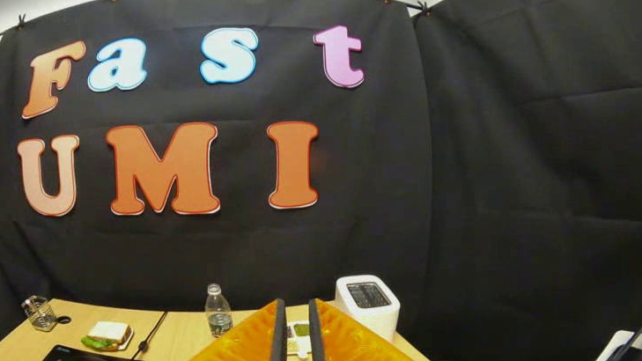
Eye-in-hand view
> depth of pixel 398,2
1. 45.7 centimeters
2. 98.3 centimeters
2.
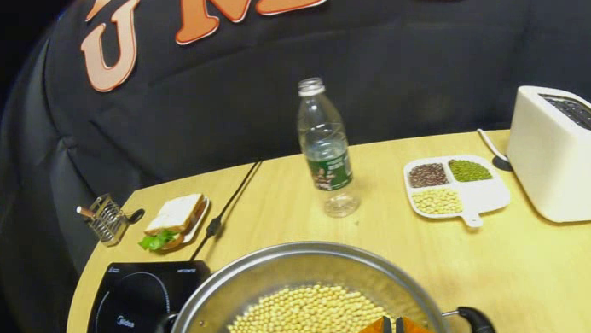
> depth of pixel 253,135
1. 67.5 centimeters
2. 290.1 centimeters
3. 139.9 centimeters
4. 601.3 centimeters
1.
